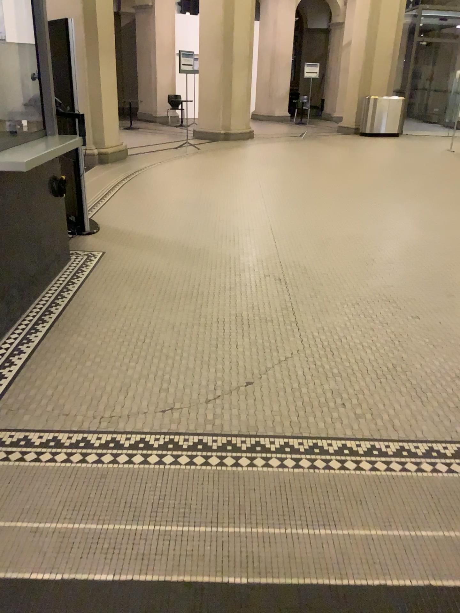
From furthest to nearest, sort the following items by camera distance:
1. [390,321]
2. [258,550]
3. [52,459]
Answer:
[390,321] → [52,459] → [258,550]

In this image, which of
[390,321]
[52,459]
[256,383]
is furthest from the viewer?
[390,321]

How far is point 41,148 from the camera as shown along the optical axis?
329cm

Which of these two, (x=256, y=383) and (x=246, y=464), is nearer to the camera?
(x=246, y=464)

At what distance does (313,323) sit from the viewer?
10.8ft

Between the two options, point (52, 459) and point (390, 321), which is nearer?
point (52, 459)

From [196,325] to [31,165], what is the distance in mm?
1361

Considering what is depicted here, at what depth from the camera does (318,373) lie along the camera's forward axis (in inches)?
108

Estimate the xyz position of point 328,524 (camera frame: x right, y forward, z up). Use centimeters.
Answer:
(35, 181, -80)

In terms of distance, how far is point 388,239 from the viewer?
16.3 feet

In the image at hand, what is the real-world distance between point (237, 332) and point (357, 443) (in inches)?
44.4

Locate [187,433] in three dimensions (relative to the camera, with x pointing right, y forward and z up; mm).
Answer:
(-185, 2234, -587)

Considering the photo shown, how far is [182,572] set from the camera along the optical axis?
1607 mm

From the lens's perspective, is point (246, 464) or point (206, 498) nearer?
point (206, 498)

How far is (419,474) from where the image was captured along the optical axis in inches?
80.6

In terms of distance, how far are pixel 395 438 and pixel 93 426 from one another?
134 centimetres

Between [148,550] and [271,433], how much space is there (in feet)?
2.54

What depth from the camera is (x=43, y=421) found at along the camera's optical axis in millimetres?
2277

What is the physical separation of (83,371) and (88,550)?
113cm

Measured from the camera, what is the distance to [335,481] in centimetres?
200

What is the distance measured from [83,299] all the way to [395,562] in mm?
2554

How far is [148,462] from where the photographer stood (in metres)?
2.07

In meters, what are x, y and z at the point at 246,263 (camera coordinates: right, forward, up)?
(0.15, 4.26, 0.30)
